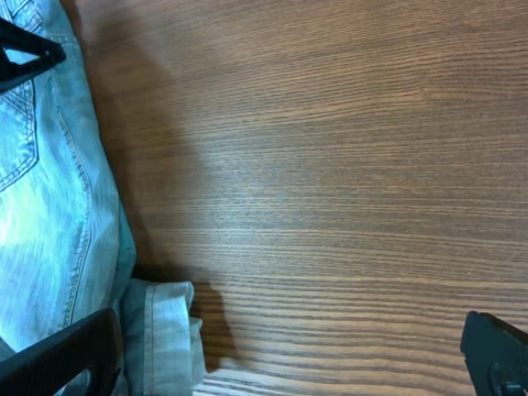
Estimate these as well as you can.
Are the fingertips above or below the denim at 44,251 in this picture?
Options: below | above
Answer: below
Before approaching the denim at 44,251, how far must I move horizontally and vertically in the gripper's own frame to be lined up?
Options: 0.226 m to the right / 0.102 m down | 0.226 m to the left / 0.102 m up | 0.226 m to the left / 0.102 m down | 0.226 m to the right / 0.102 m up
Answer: 0.226 m to the left / 0.102 m down
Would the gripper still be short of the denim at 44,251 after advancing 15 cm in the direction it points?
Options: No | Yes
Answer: Yes
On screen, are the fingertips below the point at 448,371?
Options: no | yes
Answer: no
